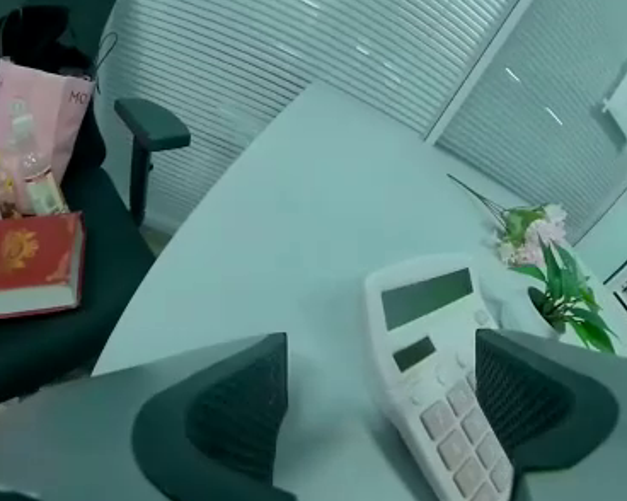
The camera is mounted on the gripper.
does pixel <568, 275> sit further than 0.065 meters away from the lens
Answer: yes
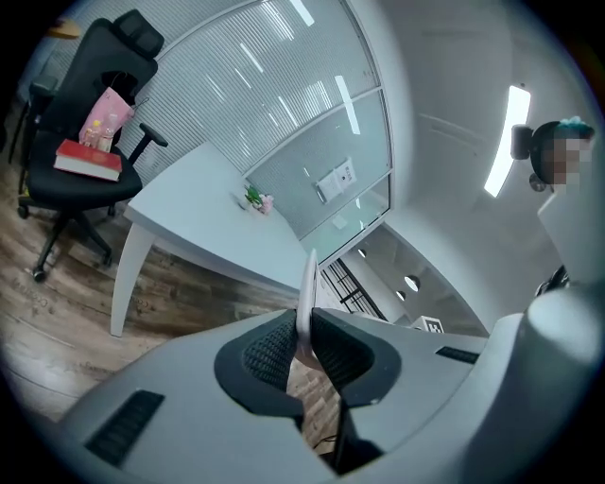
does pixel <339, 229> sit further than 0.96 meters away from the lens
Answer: yes
